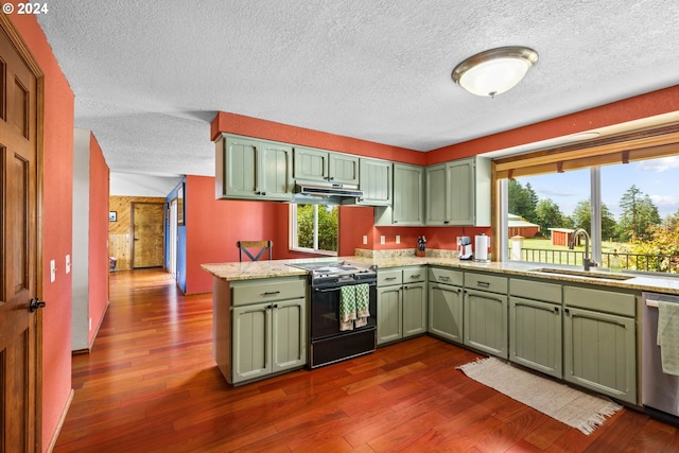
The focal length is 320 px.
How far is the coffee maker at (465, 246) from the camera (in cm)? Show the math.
Opposite edges: (464, 235), (466, 260)
True size ≈ 29.0 cm
Size in the image = √((466 - 464)² + (260 - 235)²) = 25 px
Distance from the camera = focal length · true size / size in the image = 320 · 29.0 / 25 = 371.2 cm
